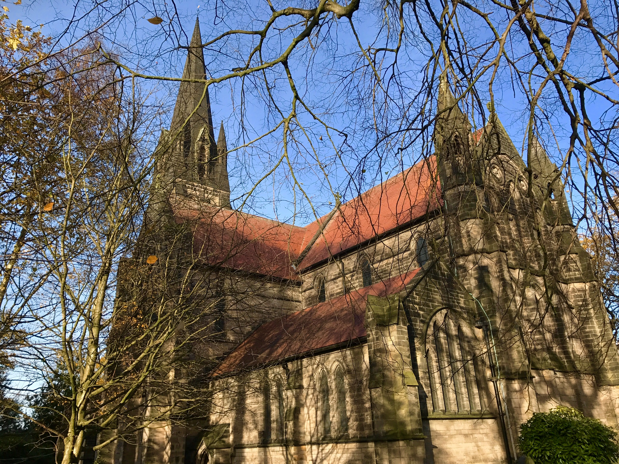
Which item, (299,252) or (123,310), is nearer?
(123,310)

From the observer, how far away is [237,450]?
16.1 metres

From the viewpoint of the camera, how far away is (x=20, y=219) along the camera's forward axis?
7.64 metres

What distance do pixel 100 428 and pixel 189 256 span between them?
4474 mm

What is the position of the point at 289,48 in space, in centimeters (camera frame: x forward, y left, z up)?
(382, 17, 153)

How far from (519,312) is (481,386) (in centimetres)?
1166

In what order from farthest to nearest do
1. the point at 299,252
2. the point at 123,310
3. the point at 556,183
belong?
1. the point at 299,252
2. the point at 123,310
3. the point at 556,183

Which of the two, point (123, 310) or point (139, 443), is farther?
point (139, 443)

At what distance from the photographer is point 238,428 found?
1631 centimetres

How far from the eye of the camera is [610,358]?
14156 mm

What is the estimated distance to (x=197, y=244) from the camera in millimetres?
15500

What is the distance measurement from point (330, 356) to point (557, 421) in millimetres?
6149

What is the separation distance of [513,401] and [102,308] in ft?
36.8

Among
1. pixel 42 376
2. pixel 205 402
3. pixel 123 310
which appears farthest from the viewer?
pixel 205 402

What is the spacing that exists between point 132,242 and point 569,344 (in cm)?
1401

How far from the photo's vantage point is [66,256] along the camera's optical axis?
24.0 ft

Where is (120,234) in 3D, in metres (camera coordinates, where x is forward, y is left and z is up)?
(8.41, 3.49, -0.05)

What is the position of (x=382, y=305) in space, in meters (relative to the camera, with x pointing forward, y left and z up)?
(11.97, -1.90, -1.92)

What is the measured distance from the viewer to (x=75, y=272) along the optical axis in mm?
8164

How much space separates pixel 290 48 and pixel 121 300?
812 centimetres

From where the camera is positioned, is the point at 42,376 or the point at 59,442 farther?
the point at 59,442

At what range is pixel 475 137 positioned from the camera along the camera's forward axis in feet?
12.6

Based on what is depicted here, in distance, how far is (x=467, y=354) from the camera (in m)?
13.6
